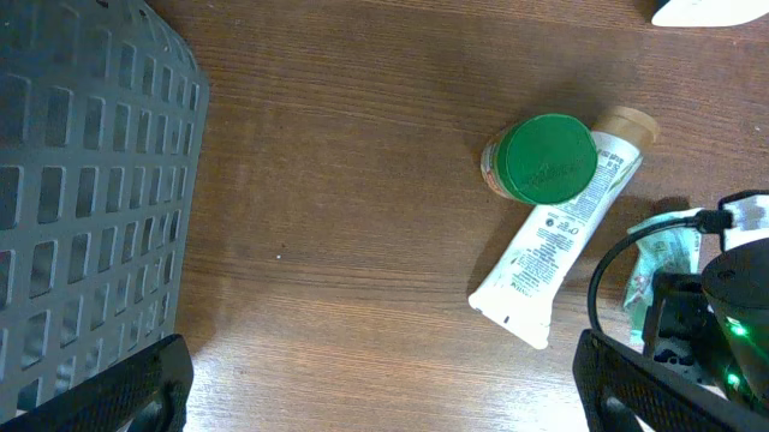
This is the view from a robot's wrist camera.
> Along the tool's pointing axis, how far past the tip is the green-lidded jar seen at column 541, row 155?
Still 19.7 centimeters.
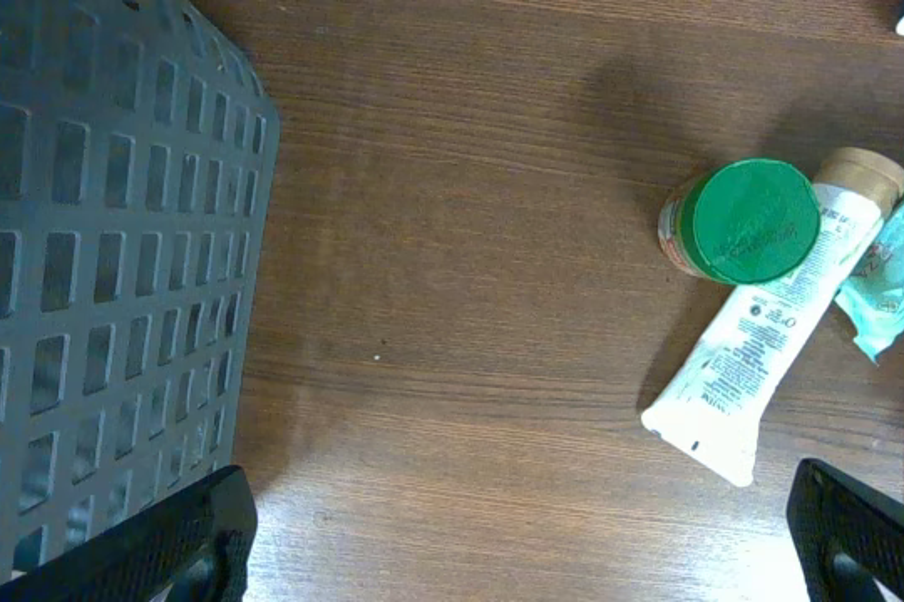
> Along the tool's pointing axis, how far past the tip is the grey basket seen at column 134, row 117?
Still 14.2 centimeters.
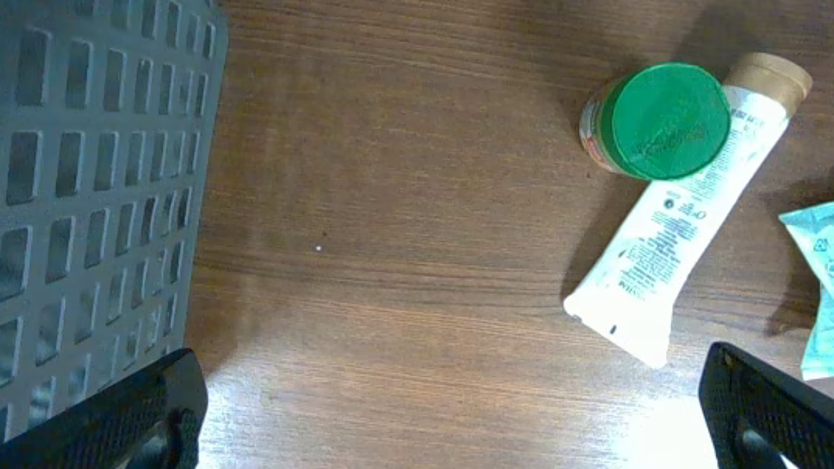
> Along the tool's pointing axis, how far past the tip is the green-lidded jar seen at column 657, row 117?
Still 19.7 centimeters.
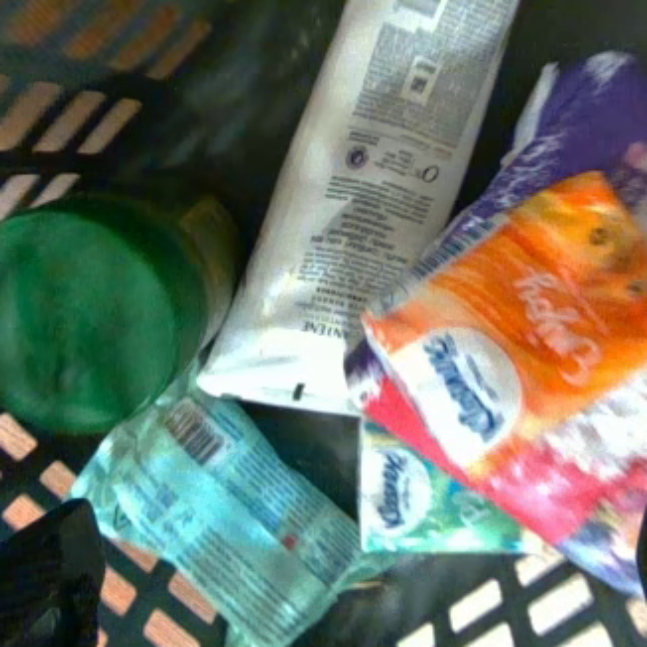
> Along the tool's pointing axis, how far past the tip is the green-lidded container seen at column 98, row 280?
Still 8.3 centimeters.
